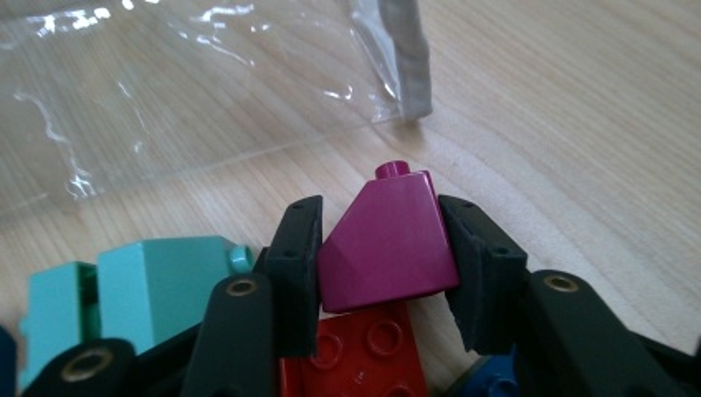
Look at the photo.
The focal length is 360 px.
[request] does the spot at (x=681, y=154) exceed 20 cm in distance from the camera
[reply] Nope.
